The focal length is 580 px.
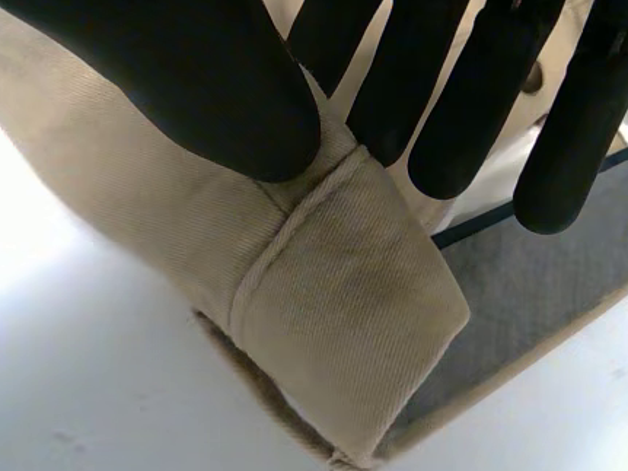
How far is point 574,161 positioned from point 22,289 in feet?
0.438

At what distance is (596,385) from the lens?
0.174m

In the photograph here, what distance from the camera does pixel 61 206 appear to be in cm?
15.7

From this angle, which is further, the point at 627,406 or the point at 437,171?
the point at 627,406

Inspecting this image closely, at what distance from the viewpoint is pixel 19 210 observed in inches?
6.10

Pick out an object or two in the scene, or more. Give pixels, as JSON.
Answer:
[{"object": "shorts", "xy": [330, 306]}]

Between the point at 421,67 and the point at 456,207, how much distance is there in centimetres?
7.4

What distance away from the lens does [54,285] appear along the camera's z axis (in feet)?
0.491

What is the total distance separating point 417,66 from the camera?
13.1cm

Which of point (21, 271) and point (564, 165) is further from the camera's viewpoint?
point (21, 271)

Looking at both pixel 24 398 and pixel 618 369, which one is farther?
pixel 618 369

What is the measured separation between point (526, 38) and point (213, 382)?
4.39 inches

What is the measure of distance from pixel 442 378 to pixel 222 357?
0.065 metres

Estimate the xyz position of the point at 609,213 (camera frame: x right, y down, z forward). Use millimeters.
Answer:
(112, -8, 207)

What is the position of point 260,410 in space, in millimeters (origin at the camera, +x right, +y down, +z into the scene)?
(-13, 44, 148)

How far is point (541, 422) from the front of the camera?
0.165m

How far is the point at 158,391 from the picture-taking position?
0.476ft

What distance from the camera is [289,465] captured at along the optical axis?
14.6 centimetres
